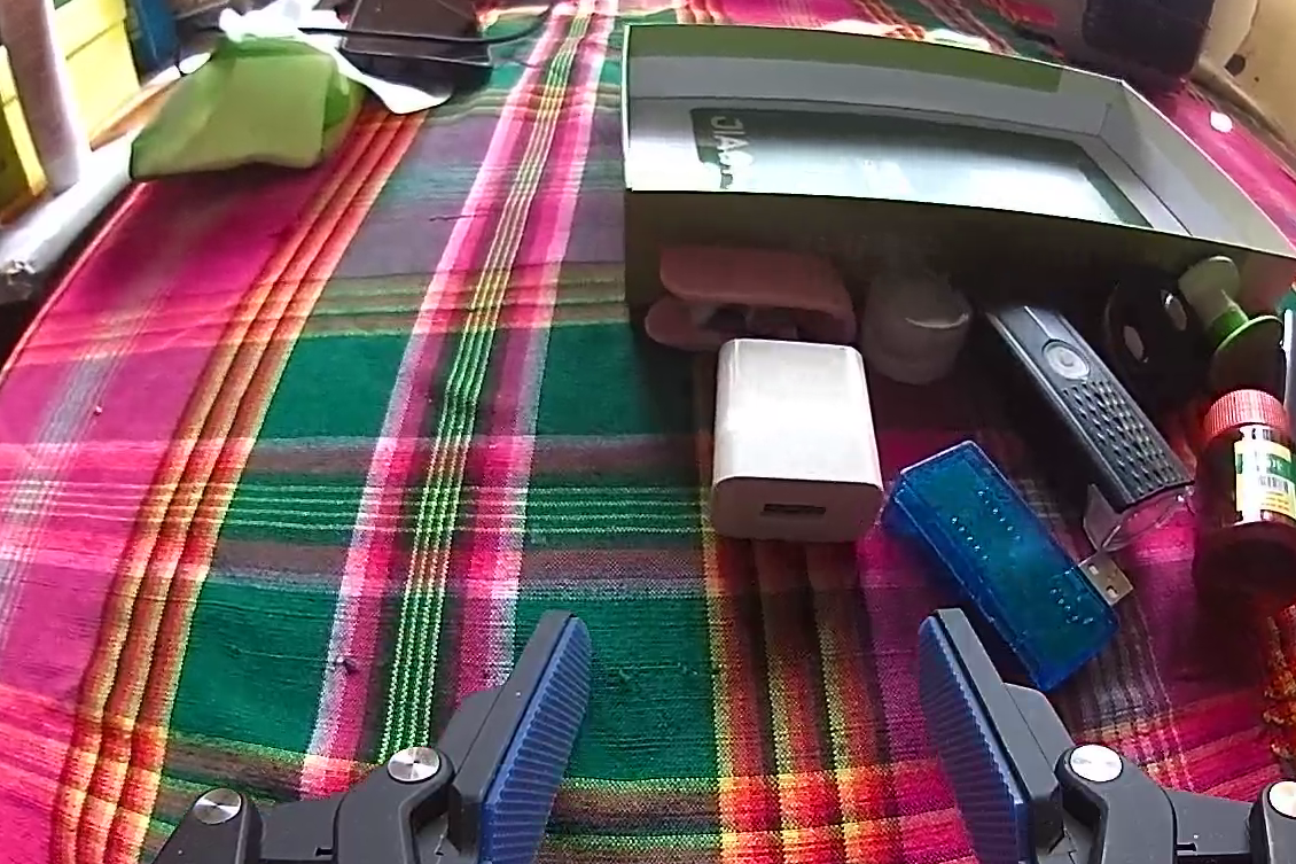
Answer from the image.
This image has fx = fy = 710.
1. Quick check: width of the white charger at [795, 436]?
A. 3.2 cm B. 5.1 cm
A. 3.2 cm
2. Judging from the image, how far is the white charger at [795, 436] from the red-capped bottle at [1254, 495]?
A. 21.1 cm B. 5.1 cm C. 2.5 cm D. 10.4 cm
D. 10.4 cm
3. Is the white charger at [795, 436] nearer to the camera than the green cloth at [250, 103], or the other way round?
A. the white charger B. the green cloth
A. the white charger
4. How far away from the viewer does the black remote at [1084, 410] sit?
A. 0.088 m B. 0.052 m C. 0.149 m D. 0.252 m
C. 0.149 m
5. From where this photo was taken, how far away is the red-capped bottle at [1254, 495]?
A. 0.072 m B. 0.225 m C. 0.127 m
C. 0.127 m
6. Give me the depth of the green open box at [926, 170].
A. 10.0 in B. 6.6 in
A. 10.0 in
